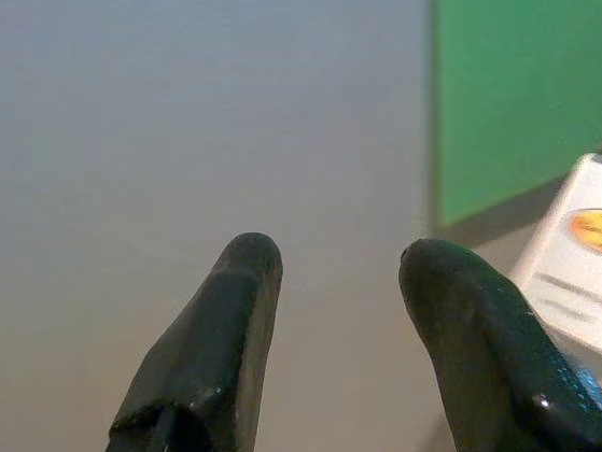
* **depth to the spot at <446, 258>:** 3 inches
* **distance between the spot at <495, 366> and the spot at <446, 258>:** 1 inch
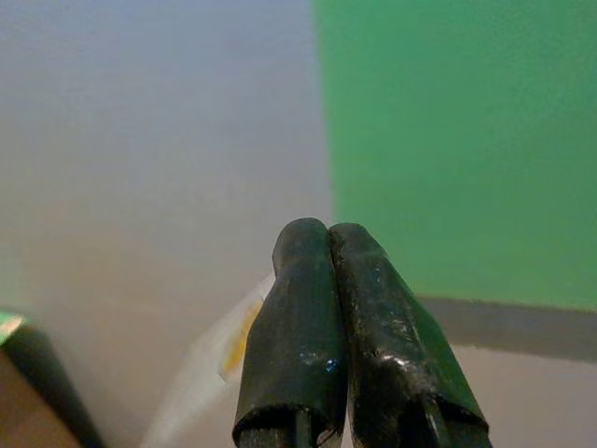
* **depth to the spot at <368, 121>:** 8 inches
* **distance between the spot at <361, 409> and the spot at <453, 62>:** 6 inches
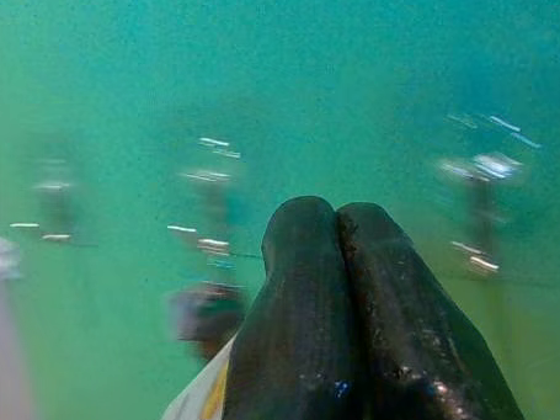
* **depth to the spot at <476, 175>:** 5 inches
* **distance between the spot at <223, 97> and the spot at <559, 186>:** 4 inches
